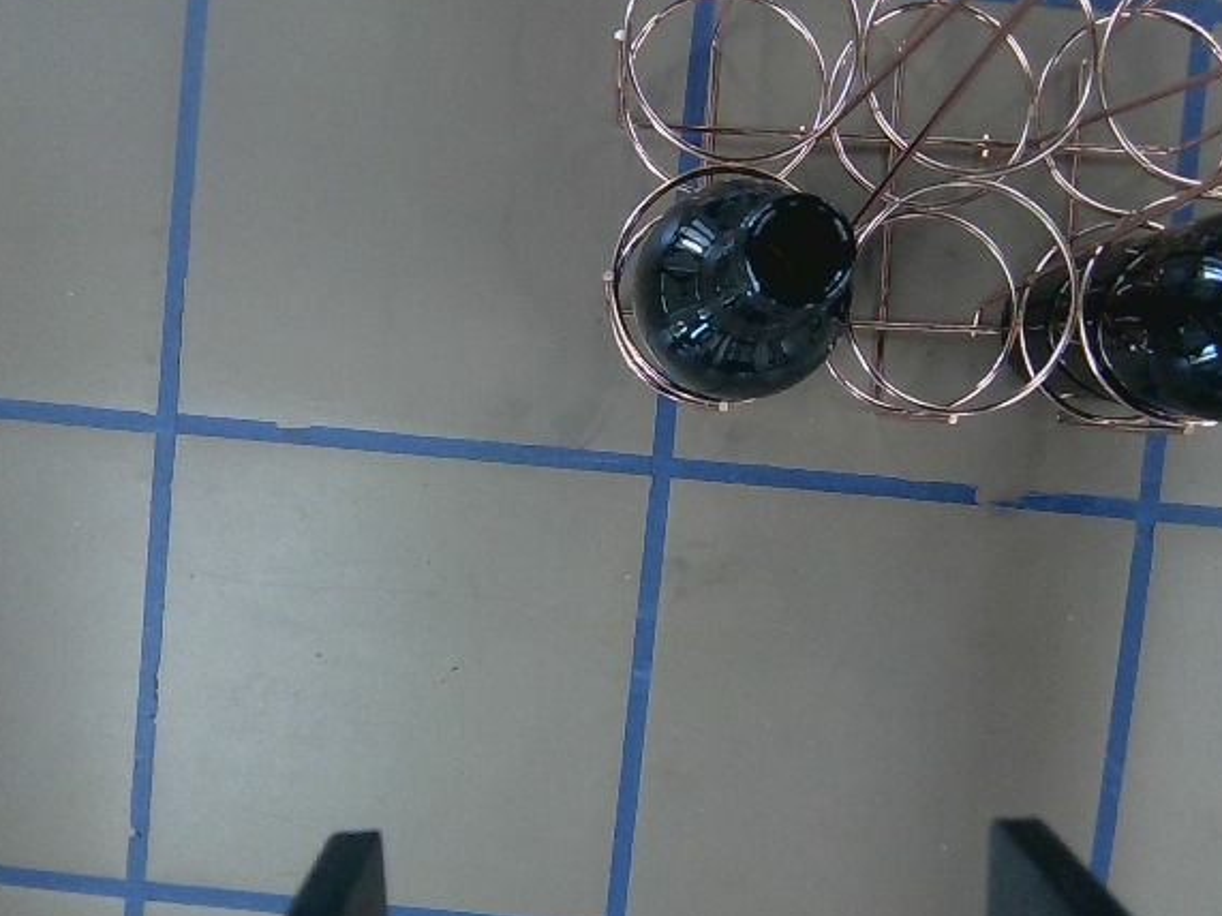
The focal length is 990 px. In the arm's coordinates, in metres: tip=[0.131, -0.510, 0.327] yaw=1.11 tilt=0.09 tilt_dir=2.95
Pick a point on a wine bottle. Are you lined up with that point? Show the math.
Wine bottle: pixel (745, 268)
Spot straight below the gripper: (649, 596)
Gap right in the image ≈ 0.020 m
Gap up in the image ≈ 0.107 m
Image right, in the arm's axes = (cos(yaw), sin(yaw)) = (cos(1.11), sin(1.11)) = (0.445, 0.896)
Image up, in the arm's axes = (-sin(yaw), cos(yaw)) = (-0.896, 0.445)
Move = gap right · image right + gap up · image up = 0.020 · (0.445, 0.896) + 0.107 · (-0.896, 0.445) = (-0.087, 0.066) m
Target = tip + move = (0.131, -0.510) + (-0.087, 0.066) = (0.044, -0.444) m
Length of the move = √((-0.087)² + 0.066²) = 0.109 m
Lined up (within 0.02 m)? 0.109 ≥ 0.02, so no
